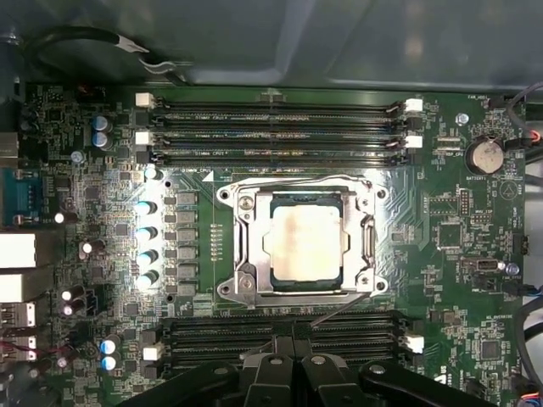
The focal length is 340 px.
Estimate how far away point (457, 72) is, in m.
0.18
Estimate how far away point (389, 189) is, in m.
0.21
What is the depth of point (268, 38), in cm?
15.0
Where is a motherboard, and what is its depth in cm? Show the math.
Pixel: (221, 215)
Endpoints: (63, 245), (526, 245)
Size in the image = 526 - 63 = 463 px
True size ~ 28.4 cm
Depth = focal length * true size / size in the image = 340 * 28.4 / 463 = 20.9 cm
